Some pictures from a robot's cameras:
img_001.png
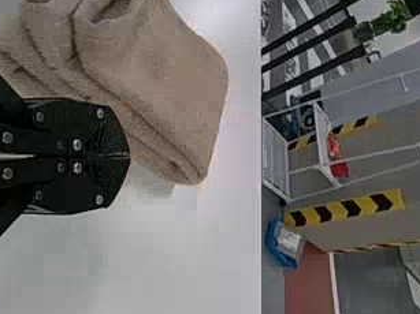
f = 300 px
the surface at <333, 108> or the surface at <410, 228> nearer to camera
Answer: the surface at <410, 228>
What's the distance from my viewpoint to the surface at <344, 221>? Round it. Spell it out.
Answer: one hundred ninety-nine centimetres
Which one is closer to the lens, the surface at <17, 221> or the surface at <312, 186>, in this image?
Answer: the surface at <17, 221>
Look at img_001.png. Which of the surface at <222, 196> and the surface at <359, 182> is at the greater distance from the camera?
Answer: the surface at <359, 182>
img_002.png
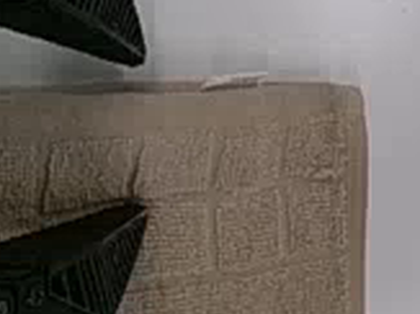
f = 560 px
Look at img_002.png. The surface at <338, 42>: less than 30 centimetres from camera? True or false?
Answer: true
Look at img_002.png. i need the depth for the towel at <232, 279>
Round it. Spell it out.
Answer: twenty-two centimetres
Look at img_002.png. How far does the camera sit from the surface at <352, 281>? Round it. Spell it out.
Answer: twenty-four centimetres
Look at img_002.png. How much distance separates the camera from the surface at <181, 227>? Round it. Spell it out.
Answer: twenty-two centimetres
